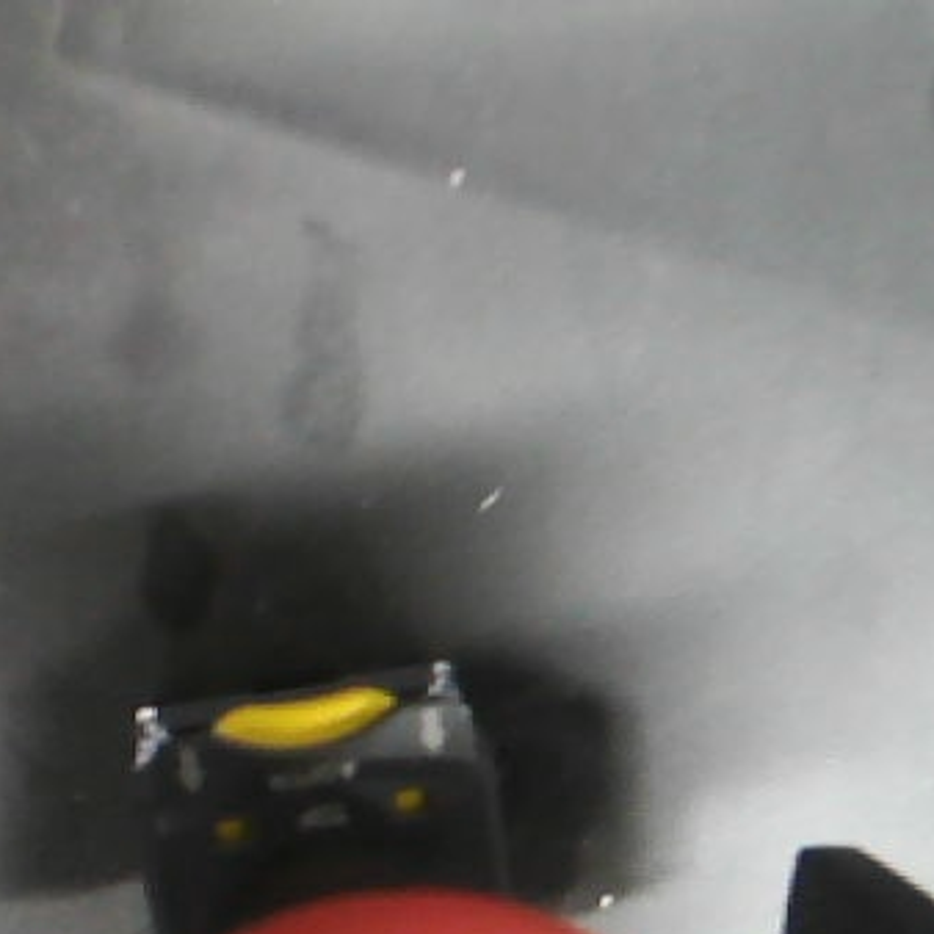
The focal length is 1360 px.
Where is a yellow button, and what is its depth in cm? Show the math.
Position in the image: (277, 725)
Edges: (220, 735), (392, 708)
Apparent size = √((392 − 220)² + (735 − 708)²) = 174 px
Actual size ≈ 1.5 cm
Depth = focal length × actual size ÷ apparent size = 1360 × 1.5 ÷ 174 = 11.7 cm
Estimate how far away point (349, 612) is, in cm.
14.5
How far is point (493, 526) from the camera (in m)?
0.14
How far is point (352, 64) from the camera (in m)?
0.14
